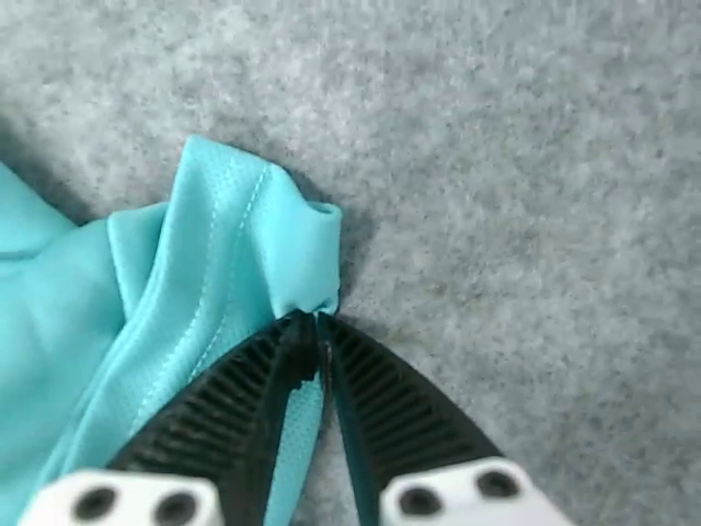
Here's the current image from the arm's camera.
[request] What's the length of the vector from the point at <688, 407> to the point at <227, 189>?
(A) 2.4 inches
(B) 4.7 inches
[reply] B
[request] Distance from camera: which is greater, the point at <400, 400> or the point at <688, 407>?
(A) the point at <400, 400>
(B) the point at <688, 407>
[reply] B
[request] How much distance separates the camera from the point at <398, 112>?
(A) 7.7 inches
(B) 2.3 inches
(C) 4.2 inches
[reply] C
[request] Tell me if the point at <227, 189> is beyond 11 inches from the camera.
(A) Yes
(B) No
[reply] B
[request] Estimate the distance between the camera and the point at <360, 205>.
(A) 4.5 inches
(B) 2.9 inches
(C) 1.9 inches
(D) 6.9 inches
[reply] A
